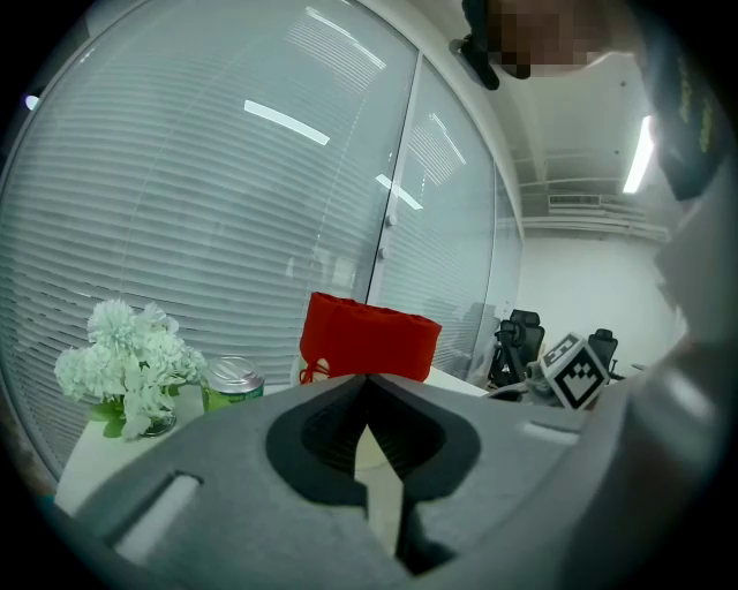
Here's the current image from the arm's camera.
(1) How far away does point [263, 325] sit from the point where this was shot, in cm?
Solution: Around 31.0 cm.
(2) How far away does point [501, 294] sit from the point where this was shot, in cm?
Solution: Around 152.6 cm.
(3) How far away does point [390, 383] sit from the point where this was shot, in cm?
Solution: Around 9.1 cm.
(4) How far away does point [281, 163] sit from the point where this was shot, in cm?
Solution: Around 28.1 cm.
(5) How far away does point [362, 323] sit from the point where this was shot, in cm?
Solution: Around 15.5 cm.
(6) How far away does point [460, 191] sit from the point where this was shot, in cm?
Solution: Around 72.9 cm.
